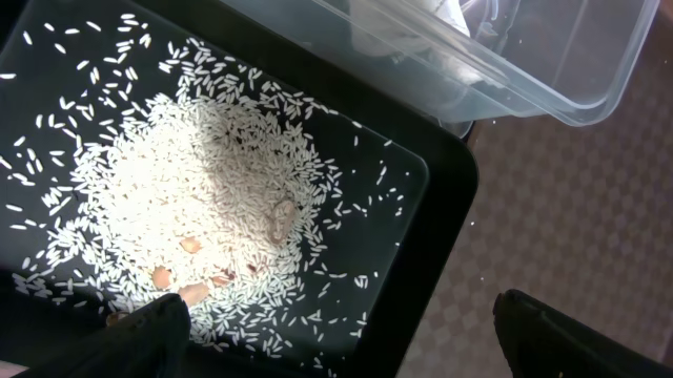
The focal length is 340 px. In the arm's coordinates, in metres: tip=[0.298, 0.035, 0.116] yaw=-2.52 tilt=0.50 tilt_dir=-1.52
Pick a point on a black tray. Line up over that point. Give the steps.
Black tray: at (206, 19)
Going straight down, the gripper lands at: (281, 236)
Offset right in the image ≈ -0.042 m
Offset up in the image ≈ 0.121 m
Image right, in the arm's axes = (cos(yaw), sin(yaw)) = (cos(-2.52), sin(-2.52)) = (-0.813, -0.582)
Image up, in the arm's axes = (-sin(yaw), cos(yaw)) = (0.582, -0.813)
Move = offset right × image right + offset up × image up = -0.042 × (-0.813, -0.582) + 0.121 × (0.582, -0.813) = (0.105, -0.074) m
Goal = tip + move = (0.298, 0.035) + (0.105, -0.074) = (0.403, -0.039) m
Length of the move = √(0.105² + (-0.074)²) = 0.128 m
Lined up before the move (within 0.02 m)? 0.128 ≥ 0.02, so no
